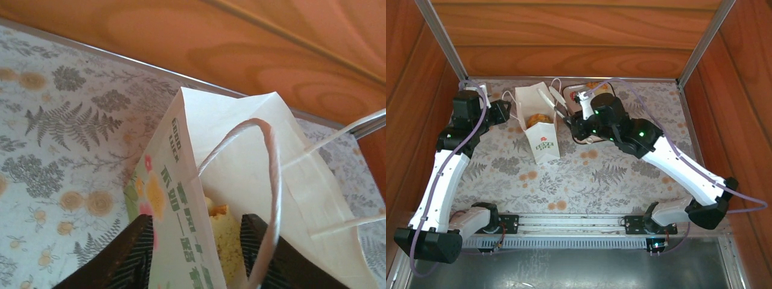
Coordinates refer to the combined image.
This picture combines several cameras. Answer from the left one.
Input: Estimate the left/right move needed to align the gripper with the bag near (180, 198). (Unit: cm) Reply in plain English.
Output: Should be 1.3 centimetres left.
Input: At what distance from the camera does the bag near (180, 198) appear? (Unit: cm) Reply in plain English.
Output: Roughly 19.5 centimetres from the viewpoint.
